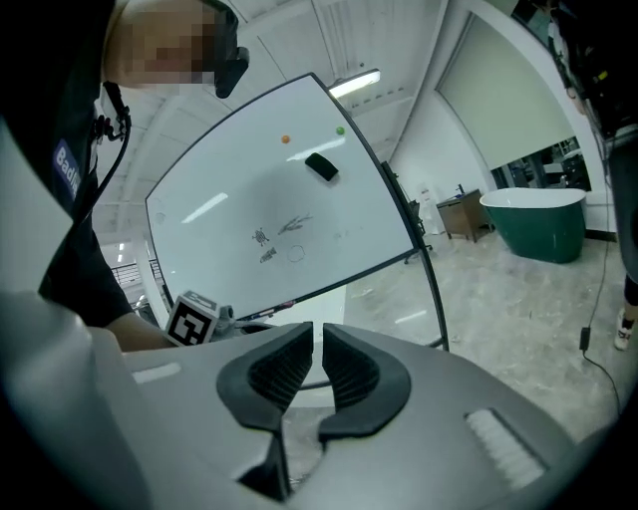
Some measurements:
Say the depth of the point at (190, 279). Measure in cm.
58.2 centimeters
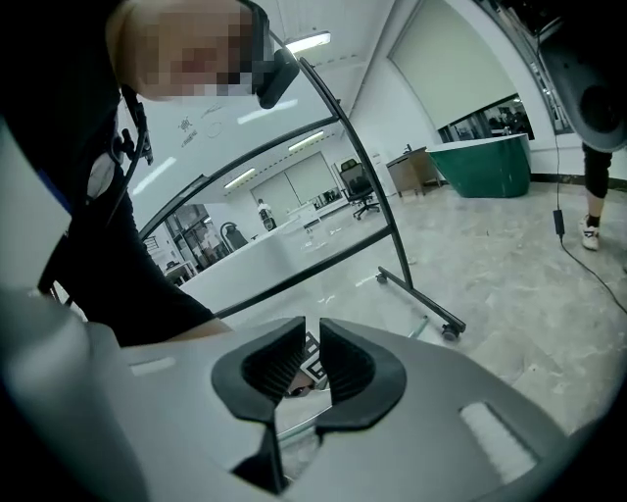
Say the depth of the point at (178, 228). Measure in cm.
578.4 centimeters
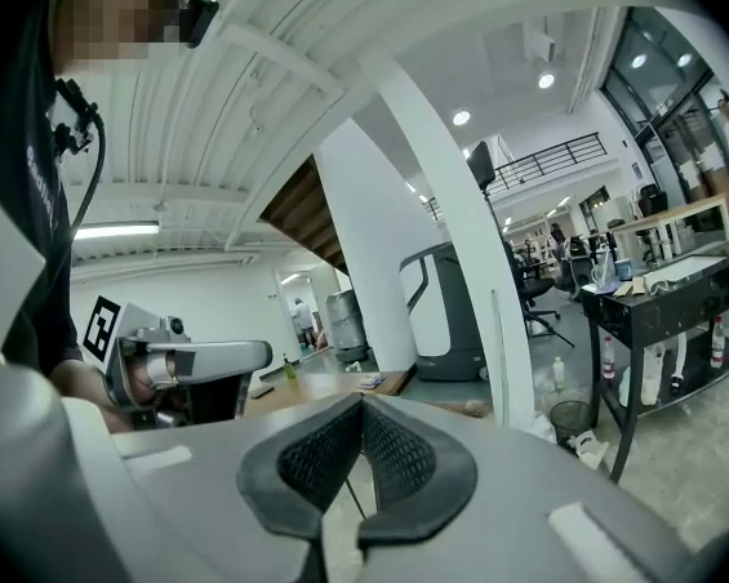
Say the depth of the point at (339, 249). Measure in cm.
305.8 centimeters
